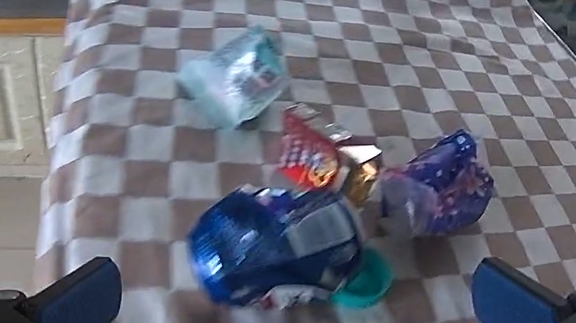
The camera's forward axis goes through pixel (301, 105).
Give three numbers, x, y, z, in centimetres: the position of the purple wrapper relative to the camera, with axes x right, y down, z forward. 10.5, 3.8, 38.8
